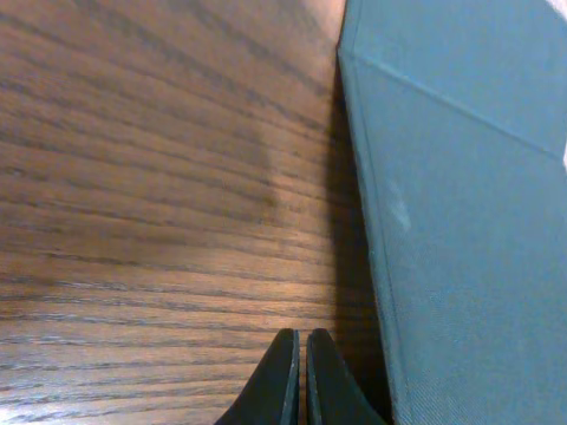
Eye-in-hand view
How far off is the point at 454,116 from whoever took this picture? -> 0.166 m
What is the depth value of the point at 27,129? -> 0.090 m
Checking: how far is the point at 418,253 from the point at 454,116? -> 0.080 m
